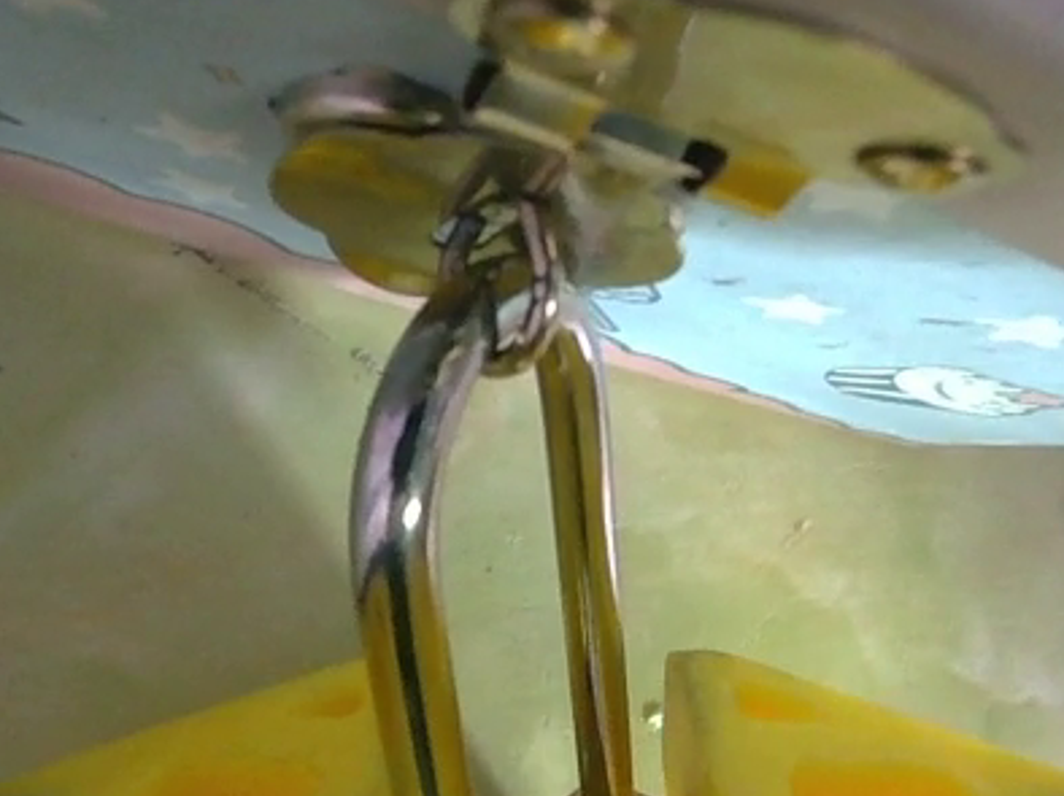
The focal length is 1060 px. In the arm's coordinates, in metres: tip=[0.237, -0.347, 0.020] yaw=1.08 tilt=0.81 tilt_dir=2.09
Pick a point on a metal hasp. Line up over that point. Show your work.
Metal hasp: pixel (495, 319)
Going straight down, the gripper lands at: (547, 638)
Error right in the image ≈ -0.019 m
Error up in the image ≈ 0.024 m
Image right, in the arm's axes = (cos(yaw), sin(yaw)) = (cos(1.08), sin(1.08)) = (0.471, 0.882)
Image up, in the arm's axes = (-sin(yaw), cos(yaw)) = (-0.882, 0.471)
Move = error right * image right + error up * image up = -0.019 * (0.471, 0.882) + 0.024 * (-0.882, 0.471) = (-0.030, -0.005) m
Target = tip + move = (0.237, -0.347) + (-0.030, -0.005) = (0.207, -0.352) m
Length of the move = sqrt((-0.030)^2 + (-0.005)^2) = 0.030 m
Lined up to begin with (within 0.02 m)? 0.030 >= 0.02, so no
